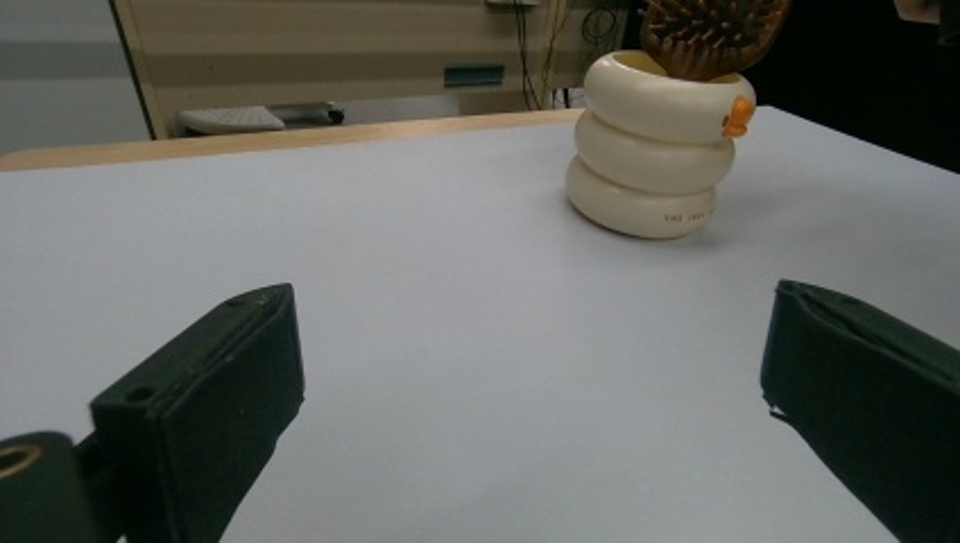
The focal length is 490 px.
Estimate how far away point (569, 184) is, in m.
0.34
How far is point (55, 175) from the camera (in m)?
0.32
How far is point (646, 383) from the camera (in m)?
0.22
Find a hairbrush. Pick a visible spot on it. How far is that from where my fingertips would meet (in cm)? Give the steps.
Where the fingertips would meet: pixel (522, 304), depth ≈ 11.4 cm
Hairbrush: pixel (705, 37), depth ≈ 28.5 cm
Forward = object depth - fingertip depth = 28.5 - 11.4 = 17.1 cm
Right of the fingertips ≈ 12.1 cm
Down from the fingertips ≈ -14.5 cm
Total distance = sqrt(forward^2 + right^2 + down^2) = sqrt(17.1^2 + 12.1^2 + (-14.5)^2) = 25.5 cm
